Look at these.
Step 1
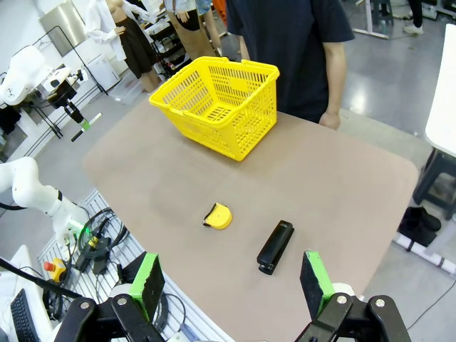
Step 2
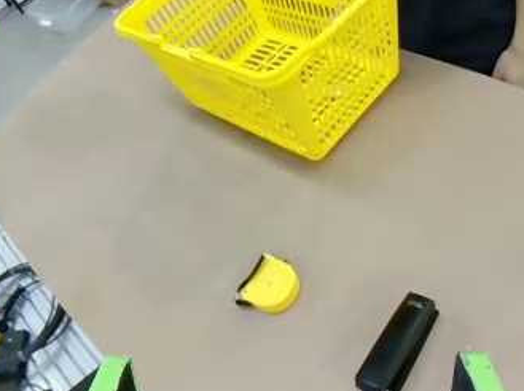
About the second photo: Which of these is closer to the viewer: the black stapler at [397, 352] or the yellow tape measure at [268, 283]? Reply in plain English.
Comparing the black stapler at [397, 352] and the yellow tape measure at [268, 283], the smaller distance from the camera belongs to the black stapler.
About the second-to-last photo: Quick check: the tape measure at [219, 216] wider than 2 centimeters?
Yep.
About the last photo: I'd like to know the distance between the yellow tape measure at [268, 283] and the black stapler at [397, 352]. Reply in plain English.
The yellow tape measure at [268, 283] and the black stapler at [397, 352] are 17.2 centimeters apart.
